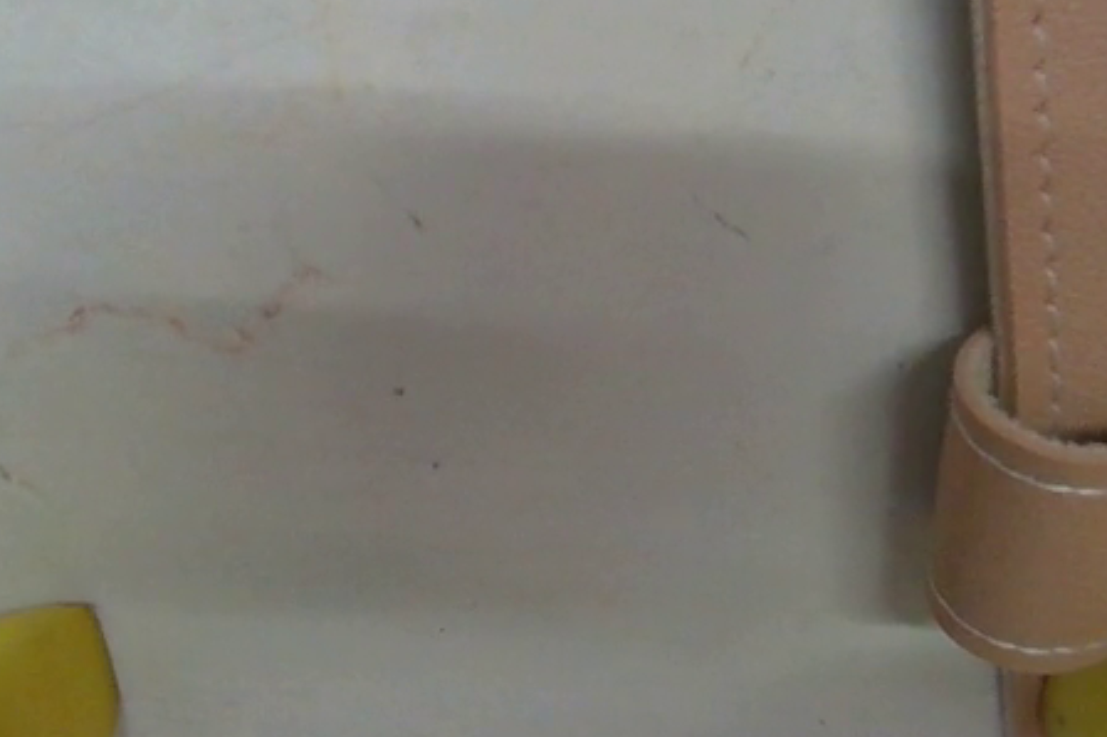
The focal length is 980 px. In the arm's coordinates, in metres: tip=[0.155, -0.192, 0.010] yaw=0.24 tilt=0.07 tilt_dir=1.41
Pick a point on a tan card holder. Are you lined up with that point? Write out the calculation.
Tan card holder: at (1081, 520)
Spot straight below the gripper: (590, 652)
Gap right in the image ≈ 0.036 m
Gap up in the image ≈ 0.024 m
Image right, in the arm's axes = (cos(yaw), sin(yaw)) = (cos(0.24), sin(0.24)) = (0.971, 0.238)
Image up, in the arm's axes = (-sin(yaw), cos(yaw)) = (-0.238, 0.971)
Move = gap right × image right + gap up × image up = 0.036 × (0.971, 0.238) + 0.024 × (-0.238, 0.971) = (0.029, 0.032) m
Goal = tip + move = (0.155, -0.192) + (0.029, 0.032) = (0.184, -0.160) m
Distance to move = √(0.029² + 0.032²) = 0.043 m
Lined up (within 0.02 m)? 0.043 ≥ 0.02, so no
